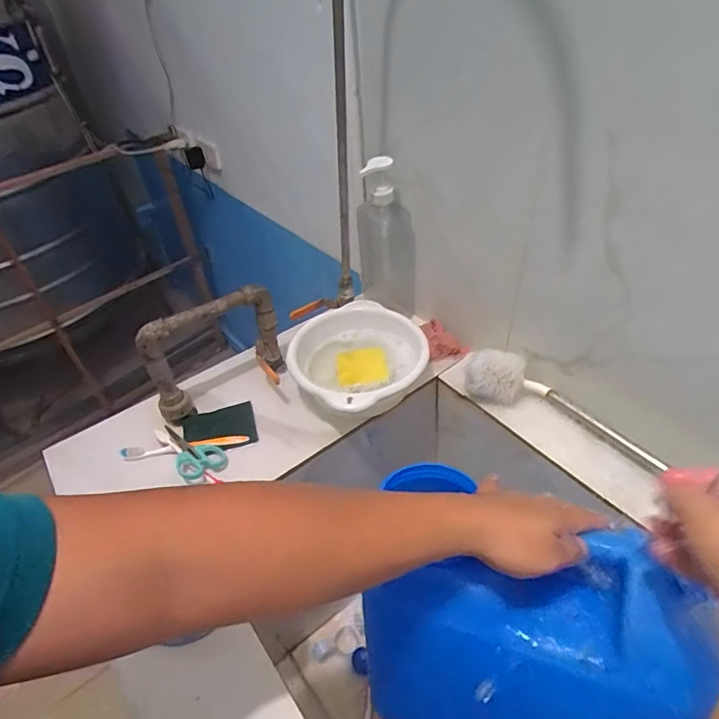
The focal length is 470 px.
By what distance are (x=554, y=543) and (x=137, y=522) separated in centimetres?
31.6

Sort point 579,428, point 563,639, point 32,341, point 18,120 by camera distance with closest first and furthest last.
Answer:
1. point 563,639
2. point 579,428
3. point 18,120
4. point 32,341

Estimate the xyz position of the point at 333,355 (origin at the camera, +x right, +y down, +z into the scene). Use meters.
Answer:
(-0.042, -0.006, 0.740)

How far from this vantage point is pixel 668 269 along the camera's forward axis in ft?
1.51

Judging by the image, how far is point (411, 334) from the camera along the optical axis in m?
0.73

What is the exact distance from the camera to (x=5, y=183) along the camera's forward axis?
1.39 meters

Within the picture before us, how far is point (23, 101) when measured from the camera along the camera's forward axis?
1.44 meters

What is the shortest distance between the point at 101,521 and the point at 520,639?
1.207 feet

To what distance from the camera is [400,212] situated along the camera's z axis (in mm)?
718

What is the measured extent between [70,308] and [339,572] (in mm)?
1706

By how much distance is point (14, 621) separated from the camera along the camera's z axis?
0.751 feet

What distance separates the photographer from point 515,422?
66.3 cm

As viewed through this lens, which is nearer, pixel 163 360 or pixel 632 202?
pixel 632 202

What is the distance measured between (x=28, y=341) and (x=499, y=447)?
168.5cm

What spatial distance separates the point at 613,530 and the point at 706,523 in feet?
0.50

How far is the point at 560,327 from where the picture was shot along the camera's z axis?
62.0 cm

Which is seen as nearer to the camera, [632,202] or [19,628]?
[19,628]

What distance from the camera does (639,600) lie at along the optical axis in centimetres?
39.7

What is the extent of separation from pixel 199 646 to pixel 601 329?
0.57 metres

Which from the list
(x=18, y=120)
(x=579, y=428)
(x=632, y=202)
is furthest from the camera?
(x=18, y=120)

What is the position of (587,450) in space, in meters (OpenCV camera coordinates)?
(0.306, 0.122, 0.627)

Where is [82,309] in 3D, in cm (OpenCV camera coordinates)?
(-98.6, -17.8, 165.6)

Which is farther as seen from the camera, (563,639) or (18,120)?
(18,120)
